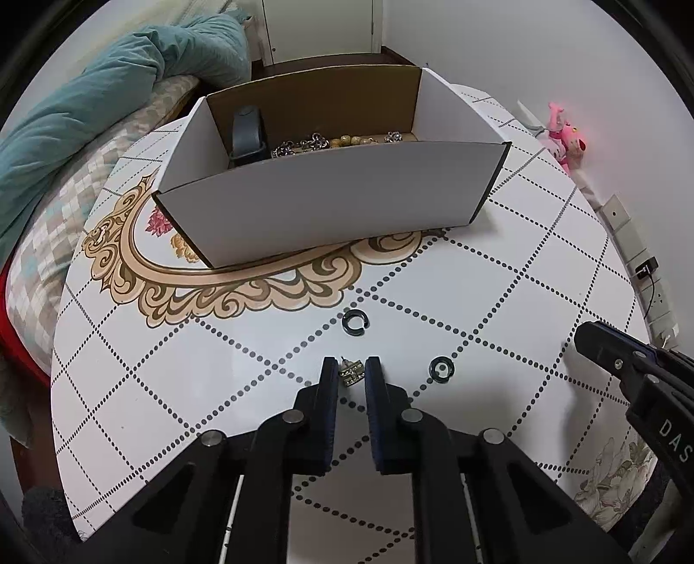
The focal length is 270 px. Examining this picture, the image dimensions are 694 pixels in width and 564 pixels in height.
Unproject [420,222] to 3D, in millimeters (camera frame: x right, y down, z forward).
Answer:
(43, -45, 155)

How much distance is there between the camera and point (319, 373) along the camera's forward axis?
0.130 metres

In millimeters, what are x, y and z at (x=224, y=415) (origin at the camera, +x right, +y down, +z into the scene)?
(-67, 64, 120)

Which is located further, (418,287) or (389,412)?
(418,287)

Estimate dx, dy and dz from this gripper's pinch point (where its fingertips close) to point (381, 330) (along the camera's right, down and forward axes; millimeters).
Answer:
(17, -16, 8)

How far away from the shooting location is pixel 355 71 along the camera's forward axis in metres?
0.150

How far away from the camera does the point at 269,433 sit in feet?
0.223

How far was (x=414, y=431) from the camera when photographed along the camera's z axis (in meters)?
0.070

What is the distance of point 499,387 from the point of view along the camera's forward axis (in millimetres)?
124

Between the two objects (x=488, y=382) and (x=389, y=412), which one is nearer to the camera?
(x=389, y=412)

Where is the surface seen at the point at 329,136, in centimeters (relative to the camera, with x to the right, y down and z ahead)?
(-1.7, -13.8, 20.2)

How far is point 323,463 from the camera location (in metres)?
0.064

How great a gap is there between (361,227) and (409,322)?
60 millimetres

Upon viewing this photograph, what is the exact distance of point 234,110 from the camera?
156mm

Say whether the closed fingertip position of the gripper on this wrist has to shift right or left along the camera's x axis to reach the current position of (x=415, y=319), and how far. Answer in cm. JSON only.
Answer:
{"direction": "right", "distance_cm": 3.6}

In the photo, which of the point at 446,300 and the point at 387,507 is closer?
the point at 387,507

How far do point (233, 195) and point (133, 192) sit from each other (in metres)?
0.211

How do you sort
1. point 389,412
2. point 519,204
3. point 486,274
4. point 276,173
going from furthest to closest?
1. point 519,204
2. point 486,274
3. point 276,173
4. point 389,412

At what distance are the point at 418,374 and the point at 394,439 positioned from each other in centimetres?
6.3

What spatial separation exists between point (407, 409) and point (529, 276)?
0.445 ft

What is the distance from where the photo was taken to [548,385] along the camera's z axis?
12.1 cm

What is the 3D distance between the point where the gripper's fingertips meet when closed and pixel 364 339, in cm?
1.5

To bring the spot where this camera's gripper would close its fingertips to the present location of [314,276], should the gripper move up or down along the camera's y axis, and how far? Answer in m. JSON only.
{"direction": "up", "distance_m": 0.045}

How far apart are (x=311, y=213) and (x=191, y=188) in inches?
2.42

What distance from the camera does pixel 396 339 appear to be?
0.449 feet

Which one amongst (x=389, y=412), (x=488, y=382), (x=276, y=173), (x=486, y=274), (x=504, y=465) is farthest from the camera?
(x=486, y=274)

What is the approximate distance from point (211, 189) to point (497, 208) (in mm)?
192
